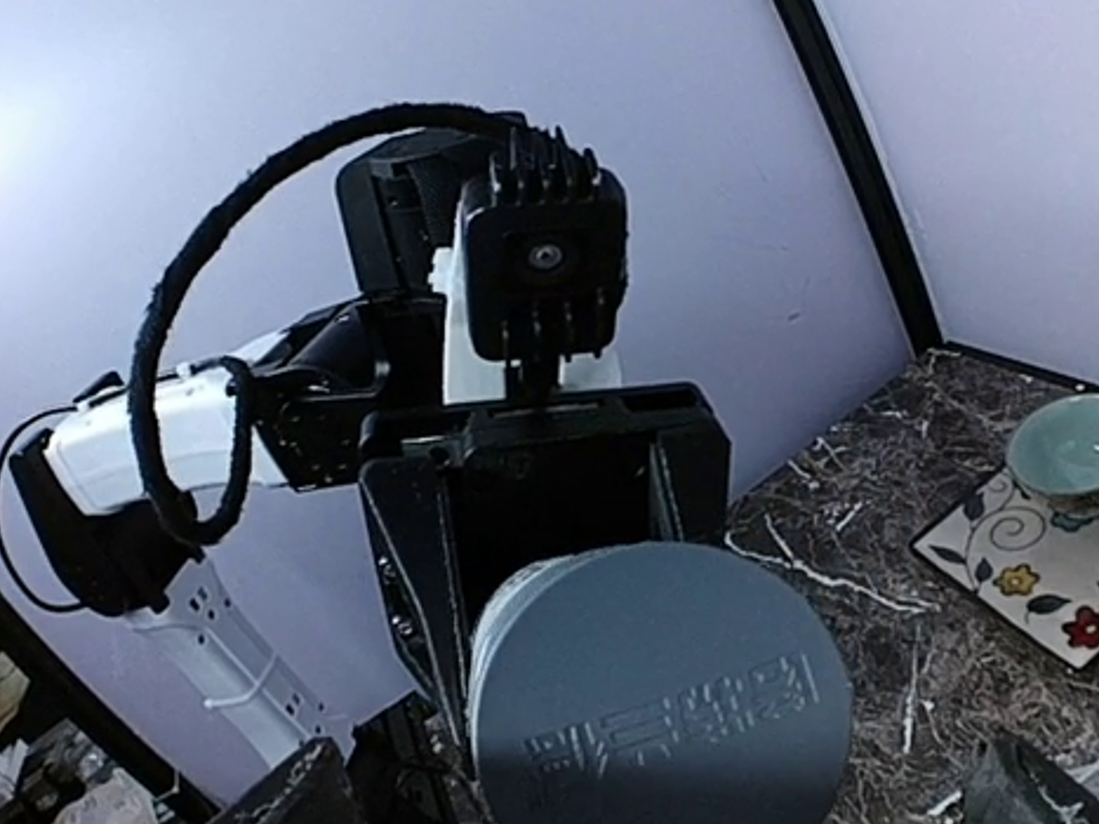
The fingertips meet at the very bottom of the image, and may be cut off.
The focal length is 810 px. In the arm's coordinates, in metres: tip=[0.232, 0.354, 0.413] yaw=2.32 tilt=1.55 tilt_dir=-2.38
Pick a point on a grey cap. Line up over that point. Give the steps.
Grey cap: at (660, 690)
Going straight down, the gripper lands at: (663, 790)
Gap right in the image ~ 0.004 m
Gap up in the image ~ 0.009 m
Image right, in the arm's axes = (cos(yaw), sin(yaw)) = (cos(2.32), sin(2.32)) = (-0.681, 0.732)
Image up, in the arm's axes = (-sin(yaw), cos(yaw)) = (-0.732, -0.681)
Move = gap right * image right + gap up * image up = 0.004 * (-0.681, 0.732) + 0.009 * (-0.732, -0.681) = (-0.009, -0.003) m
New position = tip + move = (0.232, 0.354) + (-0.009, -0.003) = (0.223, 0.351) m
Length of the move = sqrt((-0.009)**2 + (-0.003)**2) = 0.009 m
Lined up before moving (within 0.02 m)? 0.009 < 0.02, so yes
